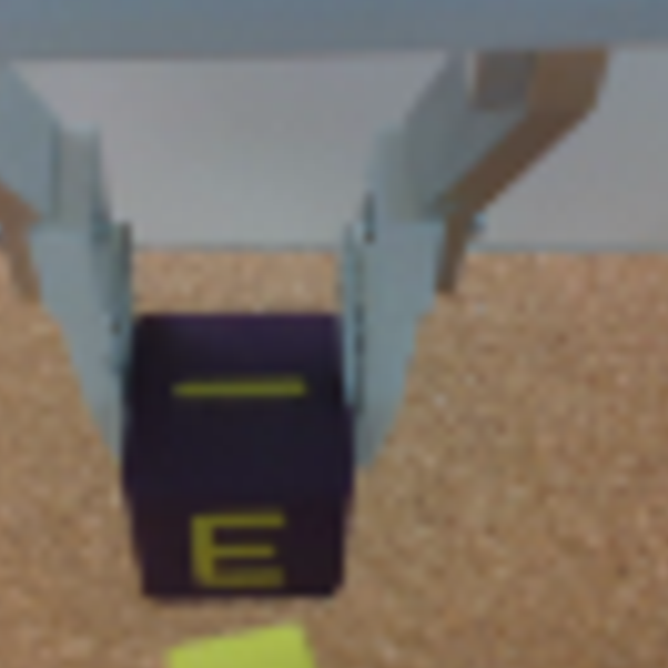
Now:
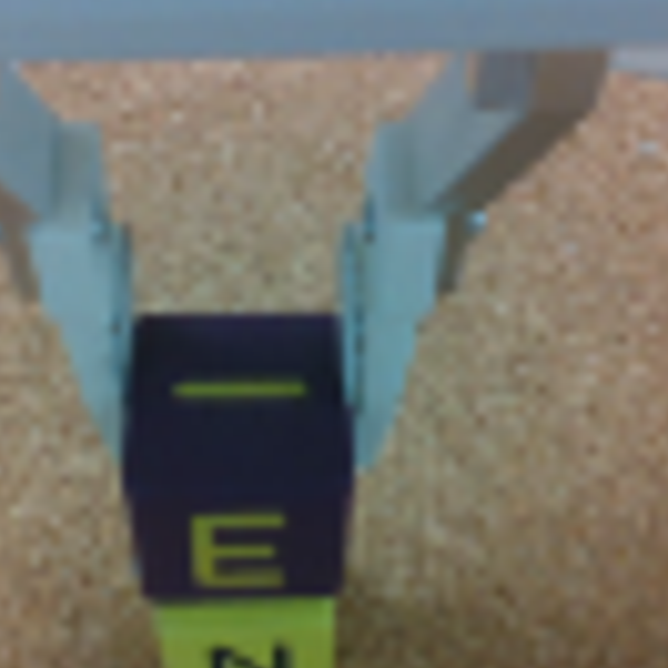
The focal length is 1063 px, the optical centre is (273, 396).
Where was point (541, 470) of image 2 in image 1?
[459, 587]
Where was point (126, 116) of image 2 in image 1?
[49, 339]
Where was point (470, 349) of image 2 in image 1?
[381, 495]
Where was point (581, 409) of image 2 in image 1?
[479, 531]
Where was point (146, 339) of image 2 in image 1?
moved
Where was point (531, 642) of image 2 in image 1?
out of view
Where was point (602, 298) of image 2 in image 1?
[475, 438]
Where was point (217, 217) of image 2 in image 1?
hidden
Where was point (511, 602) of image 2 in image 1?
out of view
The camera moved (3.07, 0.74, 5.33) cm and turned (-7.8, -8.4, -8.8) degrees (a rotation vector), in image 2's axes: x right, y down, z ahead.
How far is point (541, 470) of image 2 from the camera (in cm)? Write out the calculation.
Match in image 1: (459, 587)
Lens distortion: small
With the camera's turn undone = (459, 587) rotated by (7.8, 8.4, 8.8) degrees = (599, 483)
Shift in x = 599 − 541 = 58 px
Pixels from centre = 599 − 273 = 326 px
Depth = (focal length × move right − pixels from centre × move ahead) ÷ shift = (1063 × 3.07 − 326 × 5.33) ÷ 58 = (3263.41 − 1737.58) ÷ 58 = 1525.83 ÷ 58 = 26.3 cm
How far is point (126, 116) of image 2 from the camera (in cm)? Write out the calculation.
Match in image 1: (49, 339)
Lens distortion: small
With the camera's turn undone = (49, 339) rotated by (7.8, 8.4, 8.8) degrees = (227, 173)
Shift in x = 227 − 126 = 101 px
Pixels from centre = 227 − 273 = -46 px
Depth = (focal length × move right − pixels from centre × move ahead) ÷ shift = (1063 × 3.07 − (-46) × 5.33) ÷ 101 = (3263.41 − (-245.18)) ÷ 101 = 3508.59 ÷ 101 = 34.7 cm
